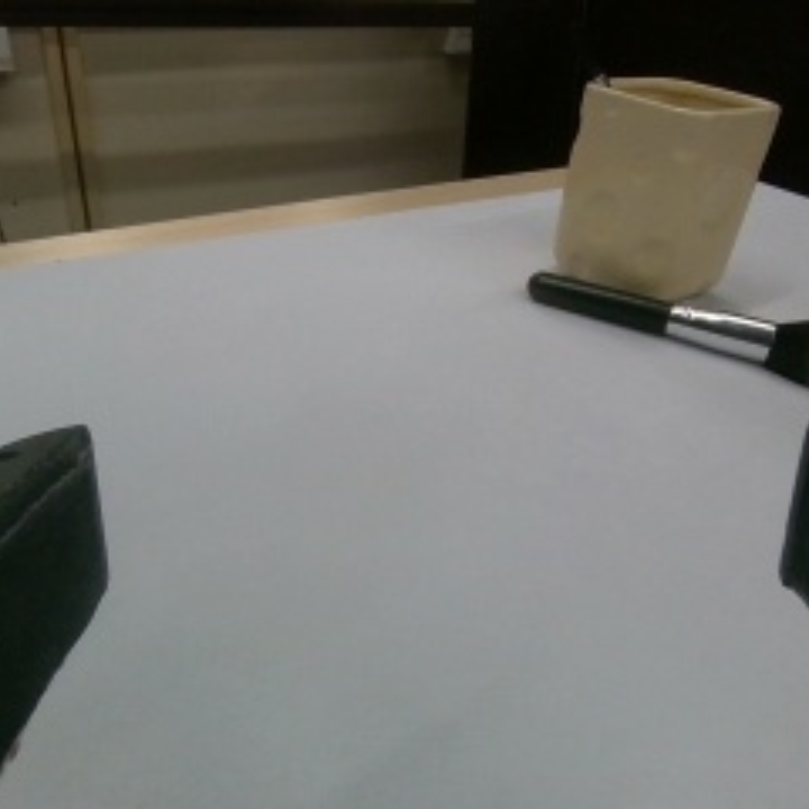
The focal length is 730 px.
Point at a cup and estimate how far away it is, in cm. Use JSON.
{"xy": [675, 136], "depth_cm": 35.9}
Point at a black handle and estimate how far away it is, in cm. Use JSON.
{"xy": [615, 308], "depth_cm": 39.2}
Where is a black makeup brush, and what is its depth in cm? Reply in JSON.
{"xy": [803, 348], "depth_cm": 35.0}
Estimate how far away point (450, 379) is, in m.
0.338
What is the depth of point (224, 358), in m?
0.339
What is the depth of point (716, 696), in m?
0.204
